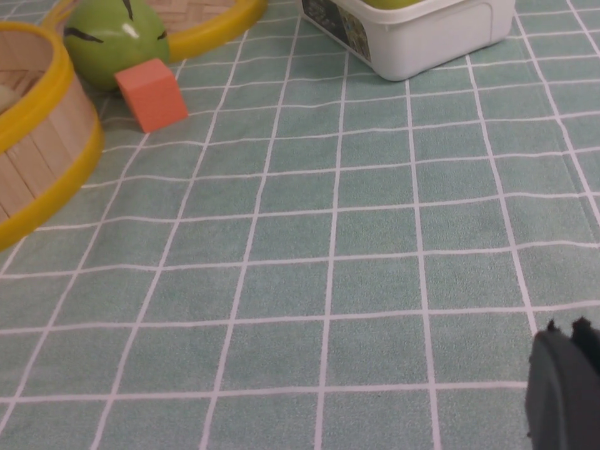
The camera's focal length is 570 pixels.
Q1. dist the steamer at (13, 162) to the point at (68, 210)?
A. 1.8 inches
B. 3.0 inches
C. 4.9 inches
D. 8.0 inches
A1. A

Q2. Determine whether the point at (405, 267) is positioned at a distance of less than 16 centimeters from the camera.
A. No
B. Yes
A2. A

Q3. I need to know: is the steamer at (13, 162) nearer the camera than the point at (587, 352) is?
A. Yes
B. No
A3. B

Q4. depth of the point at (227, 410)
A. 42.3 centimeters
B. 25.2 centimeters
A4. B

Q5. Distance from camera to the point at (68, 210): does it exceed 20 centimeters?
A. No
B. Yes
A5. B

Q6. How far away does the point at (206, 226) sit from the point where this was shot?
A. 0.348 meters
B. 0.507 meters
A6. A

